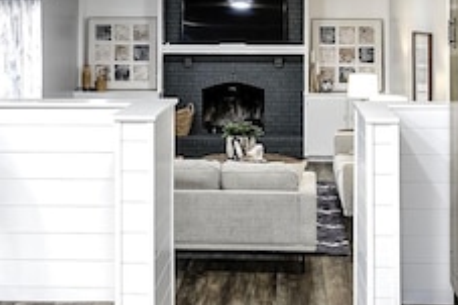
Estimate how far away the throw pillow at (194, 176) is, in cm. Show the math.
Edge pixels: (173, 174), (221, 174)
Real size ≈ 28.9 cm
Size in pixels = 221 − 173 = 48 px
Focal length ≈ 970 px
Distance = focal length × real size / size in pixels = 970 × 28.9 / 48 = 584.0 cm
